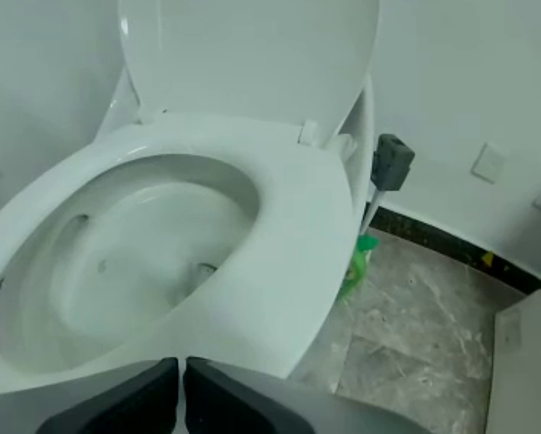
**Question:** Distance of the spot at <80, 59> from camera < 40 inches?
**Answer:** Yes.

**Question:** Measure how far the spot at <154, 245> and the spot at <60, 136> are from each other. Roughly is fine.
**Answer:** About 25 inches.

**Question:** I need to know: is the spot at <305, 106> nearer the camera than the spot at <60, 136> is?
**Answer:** Yes.

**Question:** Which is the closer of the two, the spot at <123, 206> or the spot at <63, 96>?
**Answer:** The spot at <123, 206>.

